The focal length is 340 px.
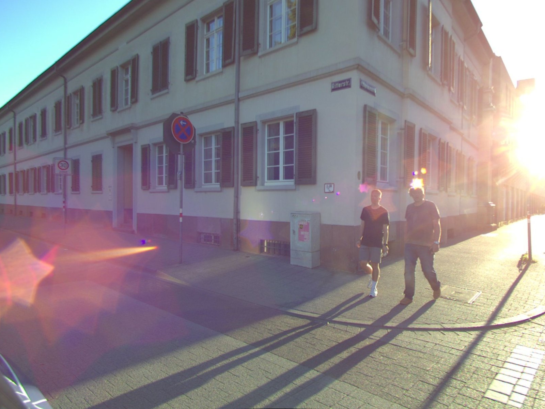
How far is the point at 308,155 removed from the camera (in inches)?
293

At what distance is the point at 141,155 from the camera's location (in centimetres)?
1271

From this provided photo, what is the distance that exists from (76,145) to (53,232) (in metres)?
4.88

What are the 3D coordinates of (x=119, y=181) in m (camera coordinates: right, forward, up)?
(-6.51, 14.63, 0.93)

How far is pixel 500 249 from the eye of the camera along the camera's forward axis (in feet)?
32.7

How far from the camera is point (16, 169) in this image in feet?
86.9

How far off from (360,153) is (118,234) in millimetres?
10204

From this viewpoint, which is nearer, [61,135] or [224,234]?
[224,234]

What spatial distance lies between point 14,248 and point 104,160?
5311 millimetres

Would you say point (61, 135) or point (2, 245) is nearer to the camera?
point (2, 245)

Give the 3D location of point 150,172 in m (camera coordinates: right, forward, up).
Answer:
(-4.43, 12.47, 1.12)

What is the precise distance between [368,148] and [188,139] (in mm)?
4010

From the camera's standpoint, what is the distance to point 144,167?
12715 millimetres

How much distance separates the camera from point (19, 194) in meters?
25.8

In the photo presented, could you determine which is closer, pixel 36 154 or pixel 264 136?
pixel 264 136

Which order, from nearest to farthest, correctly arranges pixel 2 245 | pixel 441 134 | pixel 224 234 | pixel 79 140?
1. pixel 224 234
2. pixel 441 134
3. pixel 2 245
4. pixel 79 140

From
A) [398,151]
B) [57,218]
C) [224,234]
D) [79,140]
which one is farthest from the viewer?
[57,218]

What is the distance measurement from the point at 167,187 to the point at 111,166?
4341mm

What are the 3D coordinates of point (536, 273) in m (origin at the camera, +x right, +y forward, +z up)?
(5.62, 7.09, -1.43)

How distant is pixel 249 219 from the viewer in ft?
29.3

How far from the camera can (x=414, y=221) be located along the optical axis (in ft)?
17.8

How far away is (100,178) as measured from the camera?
612 inches

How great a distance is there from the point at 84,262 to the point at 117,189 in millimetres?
6362
